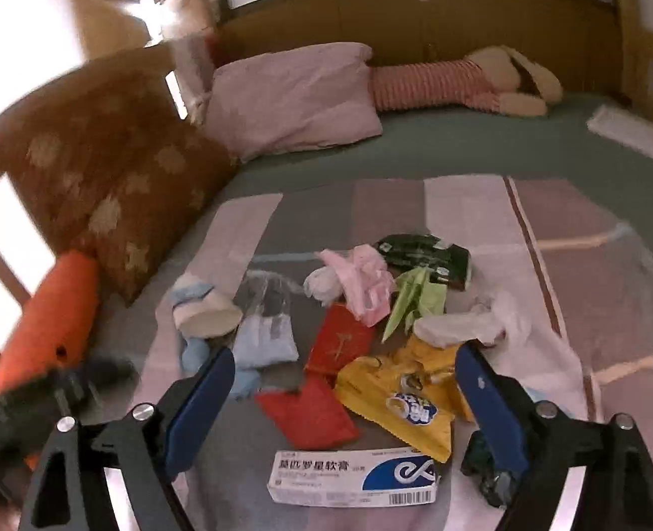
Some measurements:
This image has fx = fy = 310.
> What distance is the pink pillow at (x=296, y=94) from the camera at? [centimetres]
74.1 centimetres
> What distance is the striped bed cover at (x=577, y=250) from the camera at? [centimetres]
32.2 centimetres
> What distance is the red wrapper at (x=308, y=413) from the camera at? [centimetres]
24.6 centimetres
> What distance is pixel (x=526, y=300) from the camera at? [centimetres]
29.8 centimetres
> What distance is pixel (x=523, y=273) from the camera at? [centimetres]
32.7 centimetres
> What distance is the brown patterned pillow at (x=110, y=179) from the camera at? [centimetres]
45.6 centimetres
